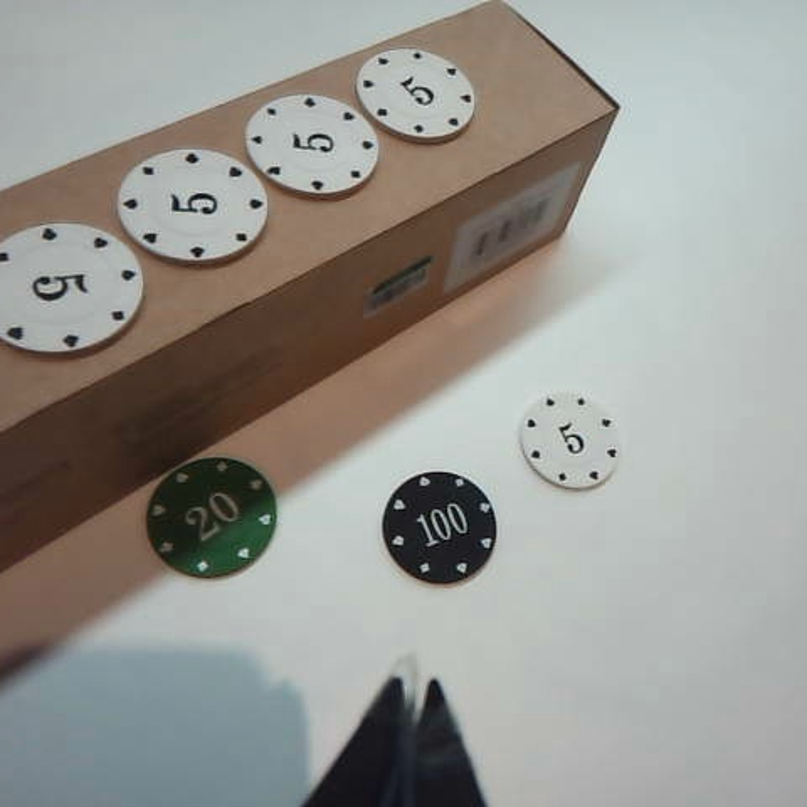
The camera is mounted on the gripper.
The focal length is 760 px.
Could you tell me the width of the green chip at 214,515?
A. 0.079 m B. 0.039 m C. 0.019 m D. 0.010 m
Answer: B
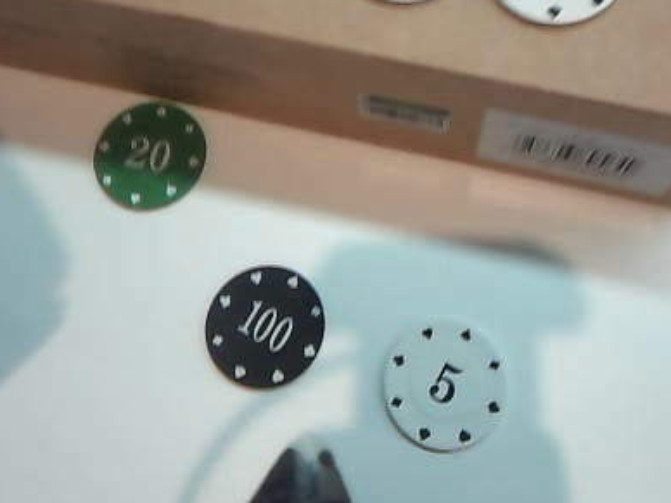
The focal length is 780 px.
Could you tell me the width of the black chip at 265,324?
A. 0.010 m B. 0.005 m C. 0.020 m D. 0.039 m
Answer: D
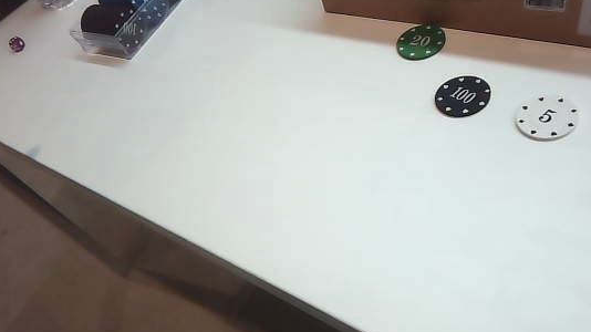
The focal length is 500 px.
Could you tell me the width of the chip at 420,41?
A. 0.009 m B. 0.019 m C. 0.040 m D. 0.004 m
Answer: C
